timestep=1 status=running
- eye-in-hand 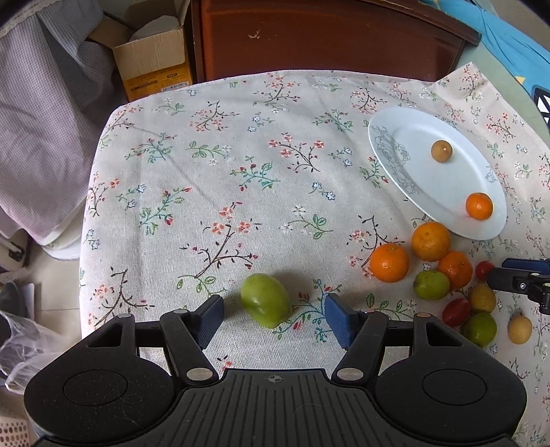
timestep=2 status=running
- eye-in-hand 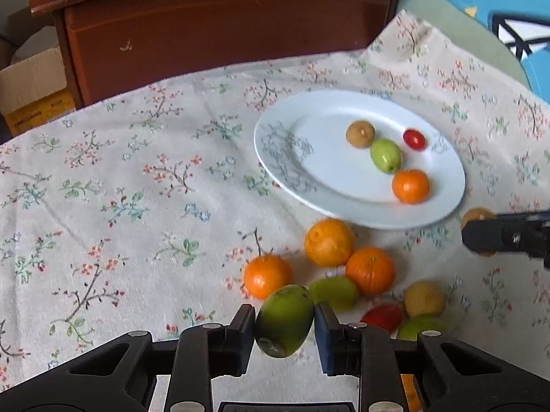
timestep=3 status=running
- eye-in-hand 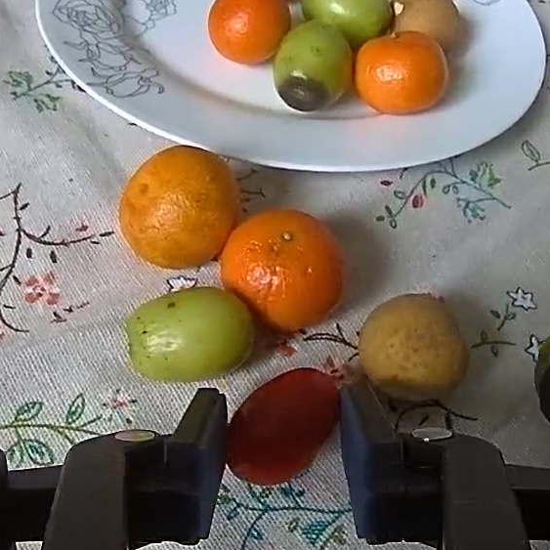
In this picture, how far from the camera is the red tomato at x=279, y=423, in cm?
16 cm.
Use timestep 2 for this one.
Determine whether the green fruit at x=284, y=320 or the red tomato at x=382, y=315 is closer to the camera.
The green fruit.
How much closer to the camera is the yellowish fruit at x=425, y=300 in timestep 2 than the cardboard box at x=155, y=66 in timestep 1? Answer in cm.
13 cm.
